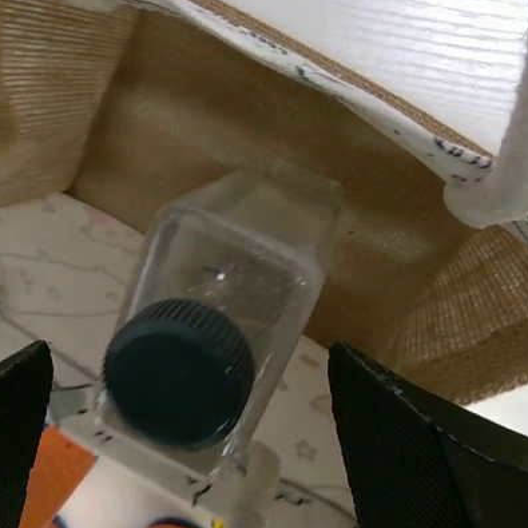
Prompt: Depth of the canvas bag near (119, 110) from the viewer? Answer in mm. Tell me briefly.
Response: Its depth is about 284 mm.

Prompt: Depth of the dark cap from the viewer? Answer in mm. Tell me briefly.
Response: Its depth is about 117 mm.

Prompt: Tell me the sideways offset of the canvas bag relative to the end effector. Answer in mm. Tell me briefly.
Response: My estimate is 40 mm to the left.

